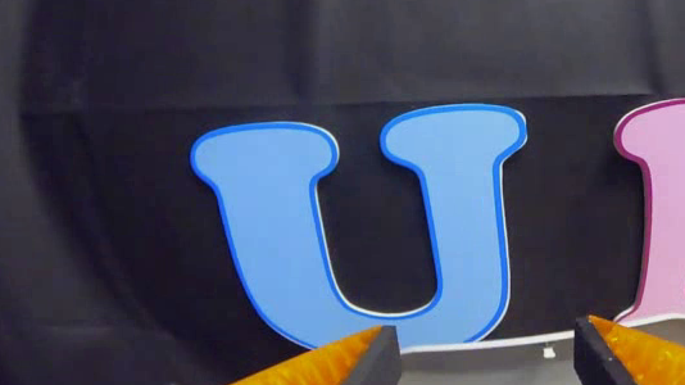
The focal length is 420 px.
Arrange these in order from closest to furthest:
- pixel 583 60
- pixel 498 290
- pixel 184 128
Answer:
1. pixel 583 60
2. pixel 498 290
3. pixel 184 128

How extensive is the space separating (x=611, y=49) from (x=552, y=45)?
0.060 metres

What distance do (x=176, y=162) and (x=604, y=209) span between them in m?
0.452

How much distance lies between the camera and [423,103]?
1.168 ft

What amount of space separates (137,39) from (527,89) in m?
0.462

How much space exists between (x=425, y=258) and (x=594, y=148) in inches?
7.88

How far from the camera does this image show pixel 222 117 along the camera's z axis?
0.418 meters

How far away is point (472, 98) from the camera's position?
0.341 meters

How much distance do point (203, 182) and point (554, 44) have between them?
394 millimetres

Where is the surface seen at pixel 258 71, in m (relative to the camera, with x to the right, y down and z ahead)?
(-0.092, -0.133, 0.401)

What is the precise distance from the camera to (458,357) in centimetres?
18.4

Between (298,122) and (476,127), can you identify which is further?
(298,122)

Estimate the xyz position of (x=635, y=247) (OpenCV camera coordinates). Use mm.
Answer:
(278, 76, 328)

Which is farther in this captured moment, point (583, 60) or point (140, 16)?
point (140, 16)

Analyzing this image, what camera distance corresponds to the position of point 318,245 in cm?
41.2

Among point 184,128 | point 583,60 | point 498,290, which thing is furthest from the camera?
point 184,128

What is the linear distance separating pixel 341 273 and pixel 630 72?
363 mm

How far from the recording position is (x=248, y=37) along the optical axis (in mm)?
400

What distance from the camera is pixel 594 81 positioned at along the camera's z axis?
12.03 inches

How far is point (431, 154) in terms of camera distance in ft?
1.178

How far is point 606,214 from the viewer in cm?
32.9

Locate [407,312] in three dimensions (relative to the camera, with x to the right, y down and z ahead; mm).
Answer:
(58, 141, 406)
